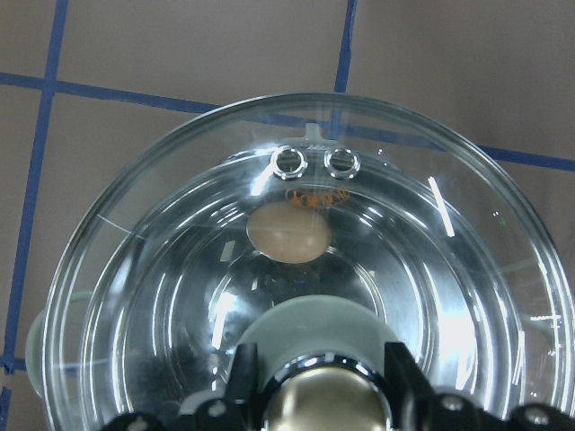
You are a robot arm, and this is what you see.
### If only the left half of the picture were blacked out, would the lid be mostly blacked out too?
No

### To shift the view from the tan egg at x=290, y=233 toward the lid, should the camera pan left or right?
Right

